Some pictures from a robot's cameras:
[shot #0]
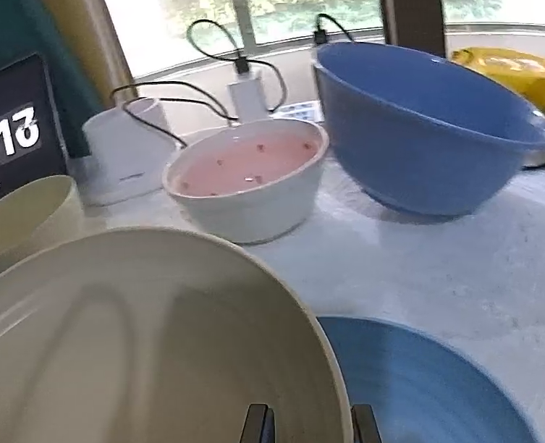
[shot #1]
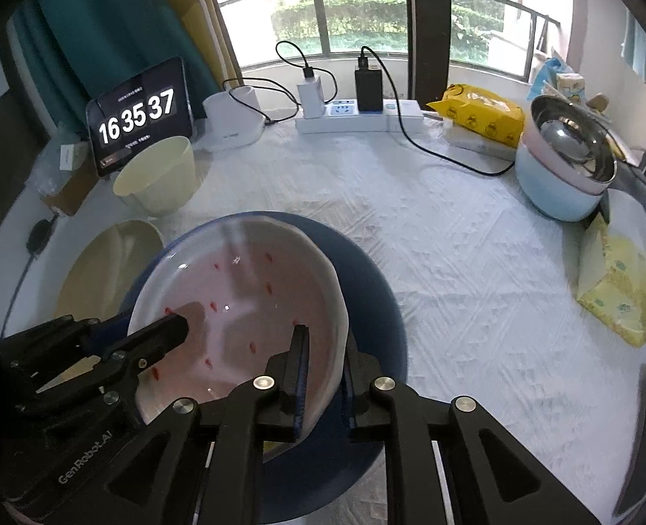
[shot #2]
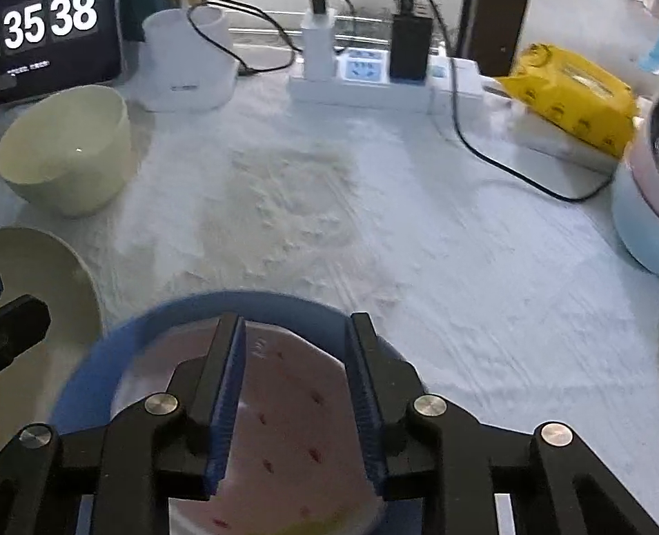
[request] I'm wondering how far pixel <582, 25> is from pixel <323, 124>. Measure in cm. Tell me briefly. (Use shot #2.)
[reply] Going straight from pixel <323, 124> to pixel <582, 25> covers 173 centimetres.
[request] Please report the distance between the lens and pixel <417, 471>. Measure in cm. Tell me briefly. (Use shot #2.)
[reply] Pixel <417, 471> lies at roughly 7 centimetres from the camera.
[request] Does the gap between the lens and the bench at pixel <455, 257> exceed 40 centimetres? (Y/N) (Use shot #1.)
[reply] N
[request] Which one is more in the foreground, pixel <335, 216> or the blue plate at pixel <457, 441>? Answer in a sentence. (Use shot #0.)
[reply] Of pixel <335, 216> and the blue plate at pixel <457, 441>, nearest the camera position is the blue plate at pixel <457, 441>.
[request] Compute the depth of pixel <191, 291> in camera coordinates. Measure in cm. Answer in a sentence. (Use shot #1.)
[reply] Seen from the camera, pixel <191, 291> lies at a depth of 14 centimetres.
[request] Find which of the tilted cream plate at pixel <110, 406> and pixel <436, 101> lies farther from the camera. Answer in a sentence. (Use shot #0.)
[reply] Seen from the camera, of the tilted cream plate at pixel <110, 406> and pixel <436, 101> the further one is pixel <436, 101>.
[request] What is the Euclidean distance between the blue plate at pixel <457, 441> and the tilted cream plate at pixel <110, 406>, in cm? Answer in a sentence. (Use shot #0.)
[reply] As the crow flies, the blue plate at pixel <457, 441> to the tilted cream plate at pixel <110, 406> is 14 centimetres.
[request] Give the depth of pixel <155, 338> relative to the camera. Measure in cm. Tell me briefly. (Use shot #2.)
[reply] Measured from the camera, pixel <155, 338> is 17 centimetres away.
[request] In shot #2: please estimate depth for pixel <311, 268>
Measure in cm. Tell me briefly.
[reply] Looking through the camera, pixel <311, 268> is about 29 centimetres away.
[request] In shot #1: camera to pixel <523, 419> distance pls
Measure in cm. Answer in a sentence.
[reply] By my estimate, pixel <523, 419> is 12 centimetres from the camera.
